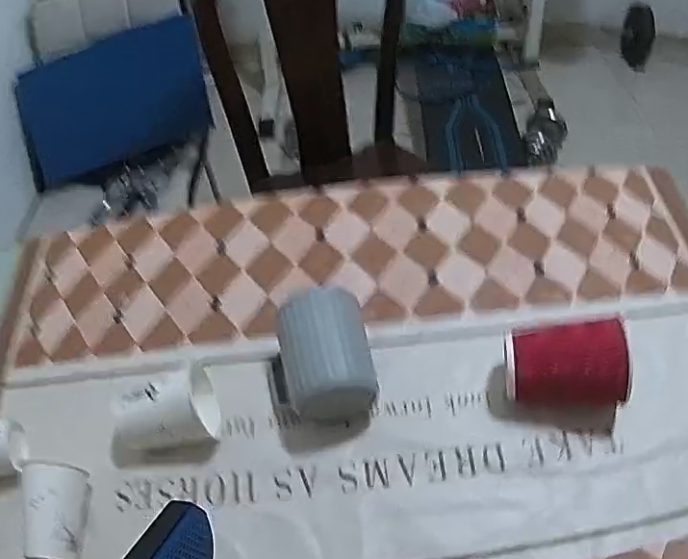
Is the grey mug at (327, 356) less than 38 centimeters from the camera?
no
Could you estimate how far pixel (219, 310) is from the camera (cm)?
64.0 centimeters
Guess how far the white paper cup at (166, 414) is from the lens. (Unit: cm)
50.0 centimeters
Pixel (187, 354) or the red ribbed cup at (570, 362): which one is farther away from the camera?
pixel (187, 354)
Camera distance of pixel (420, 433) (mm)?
524 millimeters
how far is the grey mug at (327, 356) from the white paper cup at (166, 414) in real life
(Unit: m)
0.154 meters
